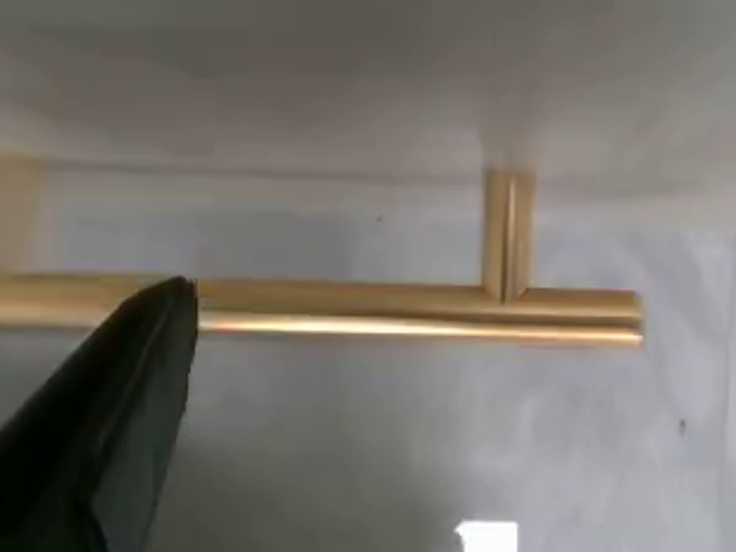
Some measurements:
Q1. What's the depth to the spot at pixel [587, 488]? Give it in inches. Digits only.
A1. 22.4

Q2. What's the depth to the spot at pixel [546, 512]? Give it in inches. Digits only.
A2. 22.6

Q3. What's the depth to the spot at pixel [532, 367]? Give it in inches. Digits only.
A3. 22.8

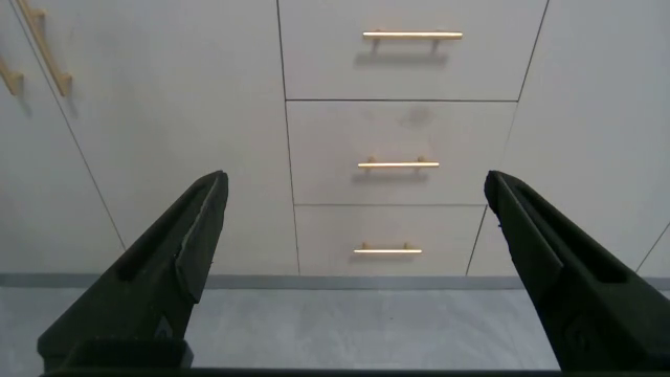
Q4. What's the depth to the spot at pixel [124, 199]? Give it in inches. Digits only.
A4. 27.8

Q5. What's the depth to the spot at pixel [503, 148]? Give it in inches. Digits only.
A5. 25.2

Q6. What's the depth to the spot at pixel [627, 110]? Give it in inches. Digits only.
A6. 23.5

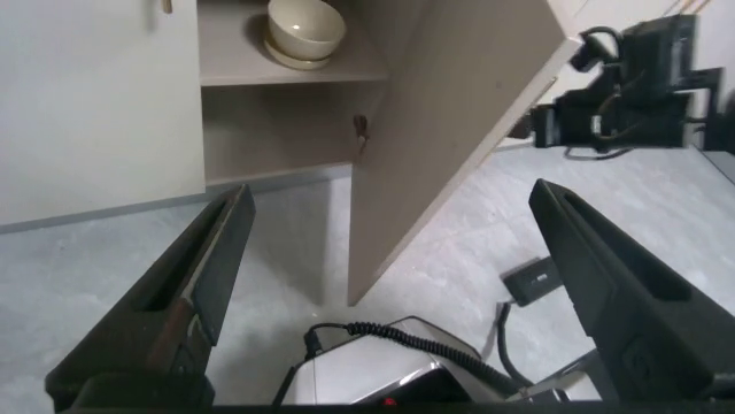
Q7. What's the depth to the spot at pixel [68, 156]? Give it in inches. Digits only.
A7. 23.6

Q8. What's the depth to the spot at pixel [245, 225]? Give it in inches. Digits only.
A8. 5.8

Q9. What's the depth to the spot at pixel [513, 238]? Give it in inches. Digits only.
A9. 48.1

